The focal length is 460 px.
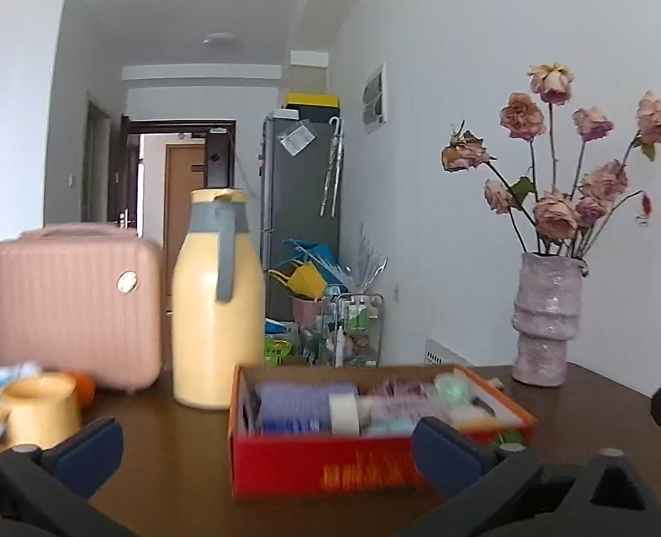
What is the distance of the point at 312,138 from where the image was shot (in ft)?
10.38

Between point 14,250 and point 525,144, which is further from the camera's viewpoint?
point 525,144

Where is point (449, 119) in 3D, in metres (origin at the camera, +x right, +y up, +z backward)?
(0.451, 0.552, -1.609)

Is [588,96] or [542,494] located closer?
[542,494]

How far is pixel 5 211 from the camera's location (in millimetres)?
2298

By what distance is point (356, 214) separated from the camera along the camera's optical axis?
286.2cm

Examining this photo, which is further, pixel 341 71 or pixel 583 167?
pixel 341 71

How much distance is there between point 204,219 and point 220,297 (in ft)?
0.36

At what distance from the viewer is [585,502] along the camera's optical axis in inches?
2.64

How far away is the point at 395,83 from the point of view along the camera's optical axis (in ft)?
7.07

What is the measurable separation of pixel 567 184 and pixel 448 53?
840 millimetres

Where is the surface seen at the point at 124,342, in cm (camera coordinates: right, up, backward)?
(-29.5, -10.5, -60.9)

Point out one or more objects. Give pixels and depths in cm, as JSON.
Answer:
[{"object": "yellow mug", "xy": [35, 419], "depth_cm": 38.5}, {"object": "red cardboard box", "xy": [335, 470], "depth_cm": 40.2}, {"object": "pink case", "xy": [69, 308], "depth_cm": 58.0}, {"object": "white sponge", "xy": [344, 413], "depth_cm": 50.2}, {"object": "yellow jug", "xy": [216, 315], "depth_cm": 59.5}, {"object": "folded purple cloth", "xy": [307, 403], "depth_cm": 56.0}]

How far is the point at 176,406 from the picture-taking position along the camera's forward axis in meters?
0.60

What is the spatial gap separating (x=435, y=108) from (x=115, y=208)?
3.25m

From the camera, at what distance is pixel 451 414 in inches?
20.50

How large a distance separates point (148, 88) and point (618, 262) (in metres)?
4.69

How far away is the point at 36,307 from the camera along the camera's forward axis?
0.56m
